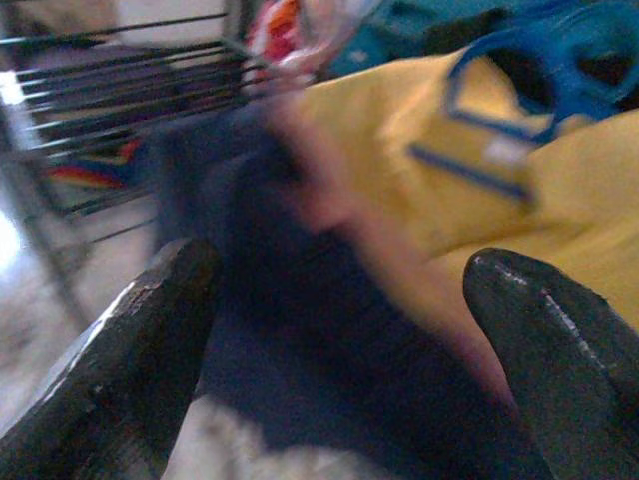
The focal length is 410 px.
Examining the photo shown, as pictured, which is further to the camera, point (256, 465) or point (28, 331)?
point (28, 331)

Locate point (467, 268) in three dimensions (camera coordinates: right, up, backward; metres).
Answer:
(0.037, -0.007, -0.104)

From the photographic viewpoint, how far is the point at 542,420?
0.242 feet

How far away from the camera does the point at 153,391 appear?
66 mm

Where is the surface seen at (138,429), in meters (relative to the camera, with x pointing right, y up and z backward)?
(-0.029, -0.029, -0.063)

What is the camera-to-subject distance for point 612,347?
0.06 m

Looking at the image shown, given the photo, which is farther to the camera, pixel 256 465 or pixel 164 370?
pixel 256 465

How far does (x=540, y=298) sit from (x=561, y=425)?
0.85 inches

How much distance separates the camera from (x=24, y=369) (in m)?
0.86

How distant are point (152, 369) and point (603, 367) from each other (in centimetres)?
6.9

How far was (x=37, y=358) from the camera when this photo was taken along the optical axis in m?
0.87

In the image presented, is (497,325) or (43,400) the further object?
(497,325)

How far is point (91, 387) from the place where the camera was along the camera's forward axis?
5.6 cm

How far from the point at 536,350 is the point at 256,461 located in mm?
812

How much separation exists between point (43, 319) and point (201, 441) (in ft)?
1.58

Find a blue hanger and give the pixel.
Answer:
(529, 70)

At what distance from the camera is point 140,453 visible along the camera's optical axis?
6.4 centimetres

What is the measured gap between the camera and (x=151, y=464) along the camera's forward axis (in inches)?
2.67
